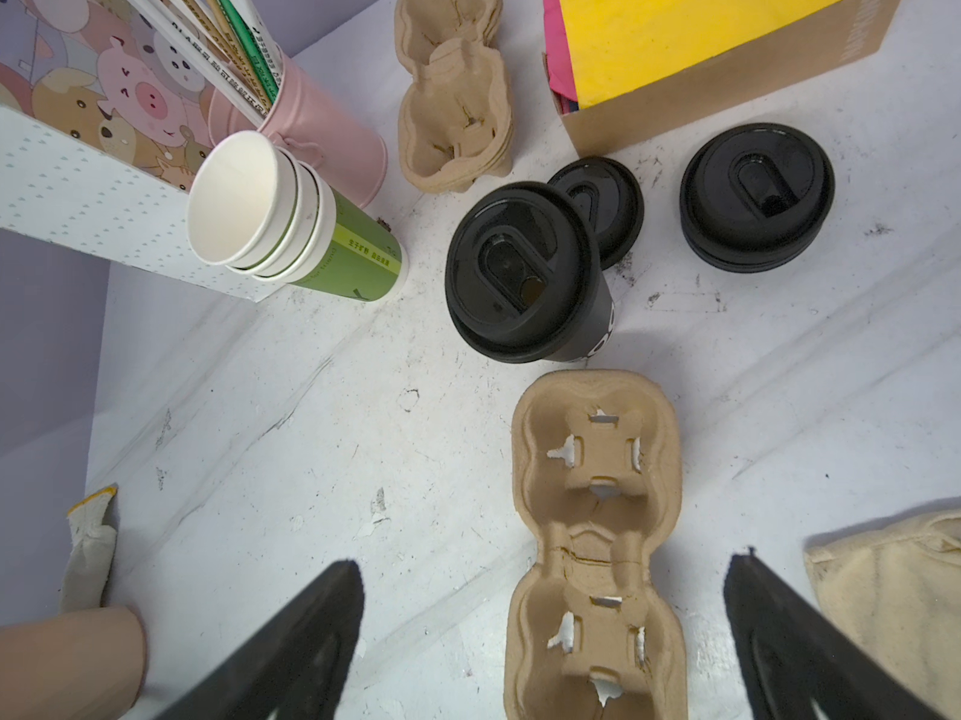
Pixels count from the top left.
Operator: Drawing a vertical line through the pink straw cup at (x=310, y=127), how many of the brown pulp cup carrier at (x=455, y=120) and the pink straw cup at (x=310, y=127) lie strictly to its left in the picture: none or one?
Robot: None
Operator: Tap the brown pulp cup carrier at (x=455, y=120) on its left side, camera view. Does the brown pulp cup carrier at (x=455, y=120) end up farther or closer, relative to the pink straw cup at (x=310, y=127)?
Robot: Farther
